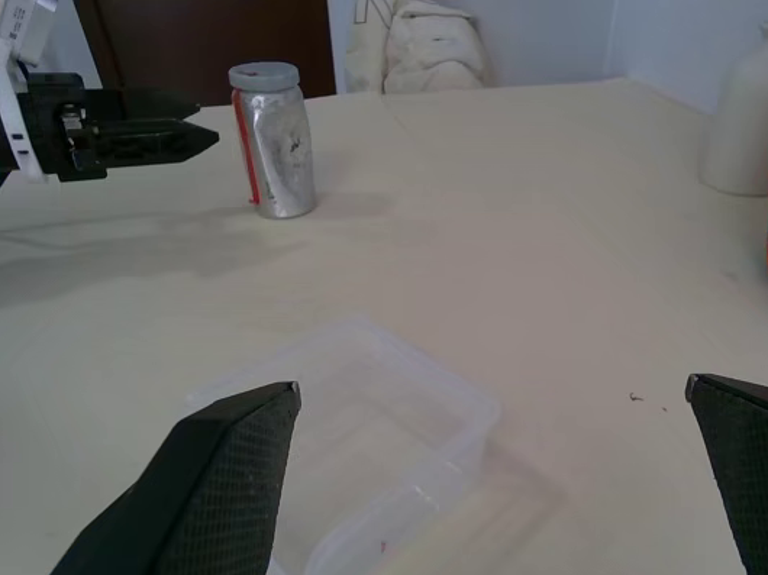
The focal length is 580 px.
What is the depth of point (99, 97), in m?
0.367
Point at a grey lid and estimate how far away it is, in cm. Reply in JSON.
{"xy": [261, 77], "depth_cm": 40.6}
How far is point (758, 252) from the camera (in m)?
0.447
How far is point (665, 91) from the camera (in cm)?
79.9
